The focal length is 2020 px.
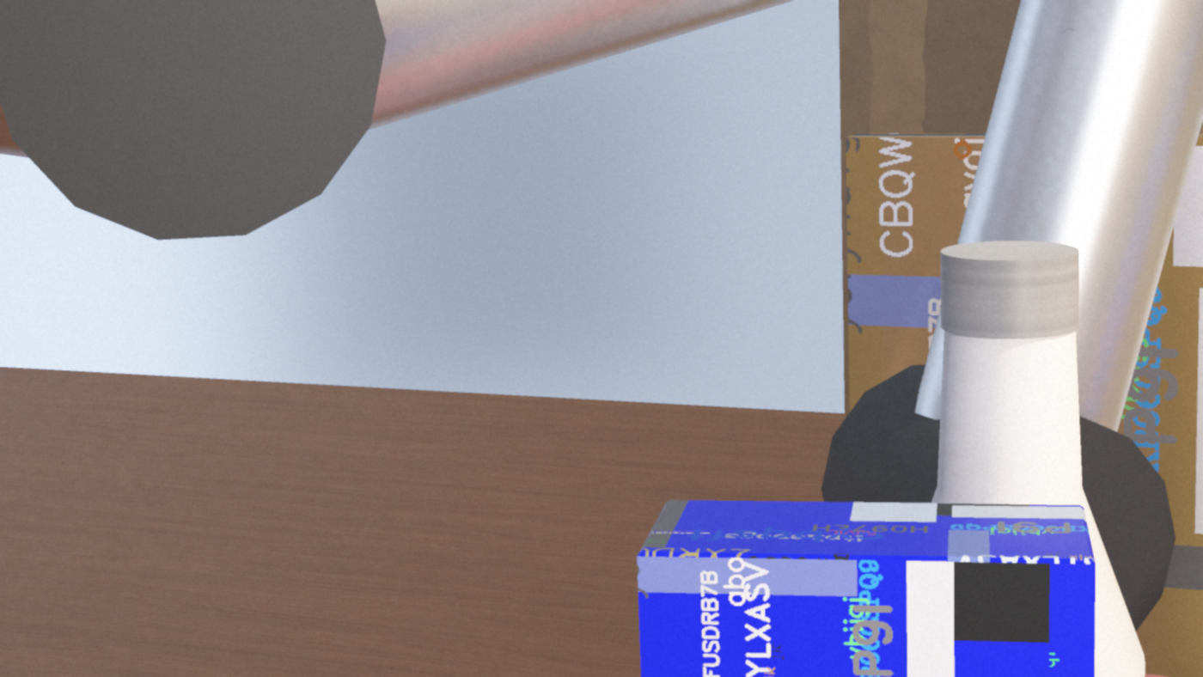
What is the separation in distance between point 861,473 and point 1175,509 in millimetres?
423

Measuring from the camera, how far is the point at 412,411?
5.53 m

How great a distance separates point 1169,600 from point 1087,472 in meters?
0.46

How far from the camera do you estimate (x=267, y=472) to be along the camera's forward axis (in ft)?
16.09

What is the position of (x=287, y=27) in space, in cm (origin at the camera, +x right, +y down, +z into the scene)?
(-6.7, -6.6, 43.0)

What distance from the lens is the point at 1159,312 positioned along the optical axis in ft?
3.30

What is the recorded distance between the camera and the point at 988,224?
2.042ft

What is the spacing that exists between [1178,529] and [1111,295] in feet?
1.46

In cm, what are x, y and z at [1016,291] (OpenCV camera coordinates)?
(8.9, -1.0, 43.2)

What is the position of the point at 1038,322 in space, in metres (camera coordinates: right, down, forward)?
(0.094, -0.003, 0.434)

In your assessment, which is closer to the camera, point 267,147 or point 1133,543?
point 267,147

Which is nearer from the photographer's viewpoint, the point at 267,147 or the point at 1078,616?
the point at 1078,616

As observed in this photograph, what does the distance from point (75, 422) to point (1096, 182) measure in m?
5.20

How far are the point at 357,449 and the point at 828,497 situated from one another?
4490mm

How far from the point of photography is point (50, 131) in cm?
42.3

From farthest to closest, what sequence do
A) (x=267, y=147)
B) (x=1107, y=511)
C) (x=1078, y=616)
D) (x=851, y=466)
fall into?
(x=851, y=466)
(x=1107, y=511)
(x=267, y=147)
(x=1078, y=616)

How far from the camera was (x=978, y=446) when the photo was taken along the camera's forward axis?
0.44 metres

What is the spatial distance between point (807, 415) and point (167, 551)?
5.925 feet

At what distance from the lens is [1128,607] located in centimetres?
61.7

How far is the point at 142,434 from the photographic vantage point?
5.37m

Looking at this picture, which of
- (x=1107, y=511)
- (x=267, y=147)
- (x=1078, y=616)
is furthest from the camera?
(x=1107, y=511)

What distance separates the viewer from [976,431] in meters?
0.44
